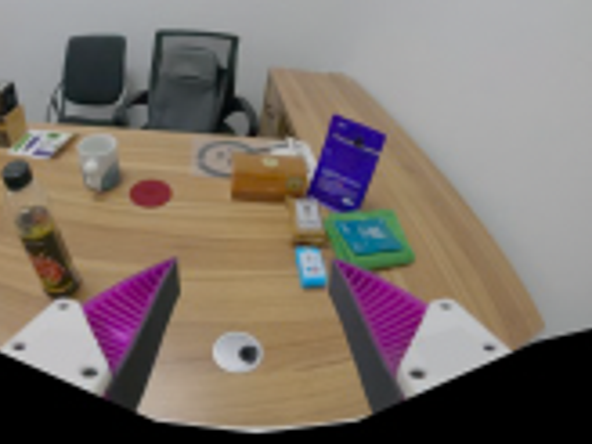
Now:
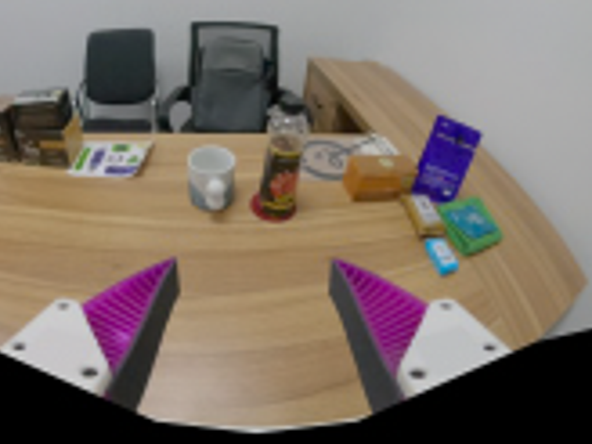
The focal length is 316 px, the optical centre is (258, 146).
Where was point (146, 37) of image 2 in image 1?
[118, 44]
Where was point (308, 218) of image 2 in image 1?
[178, 208]
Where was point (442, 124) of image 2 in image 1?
[338, 125]
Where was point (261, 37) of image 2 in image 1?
[220, 46]
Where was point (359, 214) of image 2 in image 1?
[234, 212]
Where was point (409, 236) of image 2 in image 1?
[281, 240]
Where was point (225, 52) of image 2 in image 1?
[181, 59]
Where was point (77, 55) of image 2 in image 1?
[61, 58]
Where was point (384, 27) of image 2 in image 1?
[352, 39]
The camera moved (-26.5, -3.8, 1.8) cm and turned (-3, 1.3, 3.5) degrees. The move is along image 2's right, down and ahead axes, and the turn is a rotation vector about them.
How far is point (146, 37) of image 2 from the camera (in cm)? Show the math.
Match in image 1: (118, 44)
Lens distortion: too large to triangulate
Depth ≈ 144.7 cm
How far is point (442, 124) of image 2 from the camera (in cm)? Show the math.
Match in image 1: (338, 125)
Lens distortion: too large to triangulate
Depth ≈ 61.6 cm
